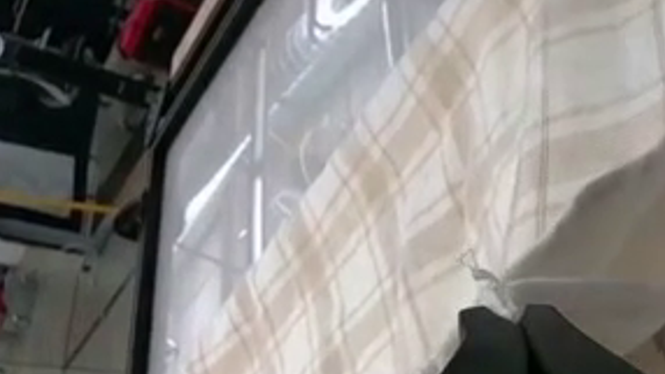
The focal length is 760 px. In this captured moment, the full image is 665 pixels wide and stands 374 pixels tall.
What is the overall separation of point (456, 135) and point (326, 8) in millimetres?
271

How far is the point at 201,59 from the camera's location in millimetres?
855

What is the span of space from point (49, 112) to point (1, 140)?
1.063ft

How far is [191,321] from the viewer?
69.3 centimetres

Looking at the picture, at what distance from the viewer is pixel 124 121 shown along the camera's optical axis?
499.1 cm

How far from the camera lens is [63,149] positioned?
494.6 centimetres

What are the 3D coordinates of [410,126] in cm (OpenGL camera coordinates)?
(4.1, 3.1, -39.1)

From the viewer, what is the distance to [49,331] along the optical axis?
4958 millimetres

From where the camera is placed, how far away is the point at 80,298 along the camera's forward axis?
5.064m

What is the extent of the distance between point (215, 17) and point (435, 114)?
0.540 metres

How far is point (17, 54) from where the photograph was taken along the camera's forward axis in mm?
4388

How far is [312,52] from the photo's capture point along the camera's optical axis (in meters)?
0.599

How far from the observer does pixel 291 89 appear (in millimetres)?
619

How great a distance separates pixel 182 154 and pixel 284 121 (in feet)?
0.959

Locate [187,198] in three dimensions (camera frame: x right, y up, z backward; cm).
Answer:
(-14.6, -1.3, -80.7)

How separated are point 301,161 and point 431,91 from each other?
0.196 meters

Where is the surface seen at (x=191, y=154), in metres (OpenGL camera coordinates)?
(-0.147, 0.034, -0.842)
